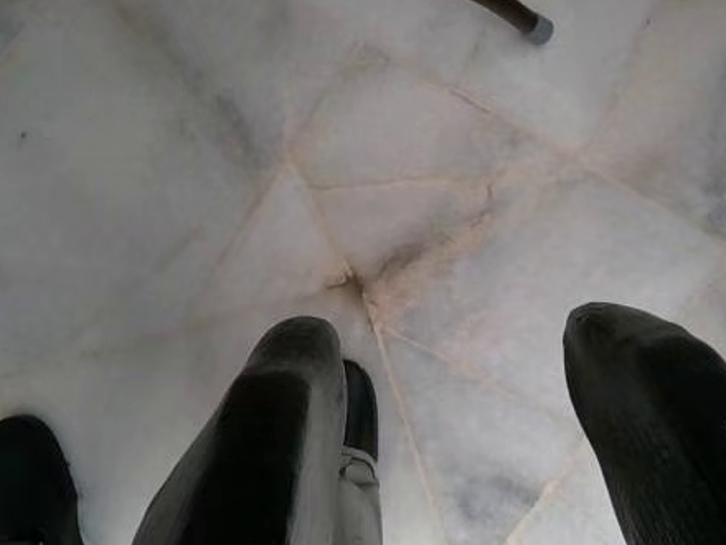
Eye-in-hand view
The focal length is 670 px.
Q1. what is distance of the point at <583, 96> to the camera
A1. 0.669 m

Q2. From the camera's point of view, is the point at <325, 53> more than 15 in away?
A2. yes

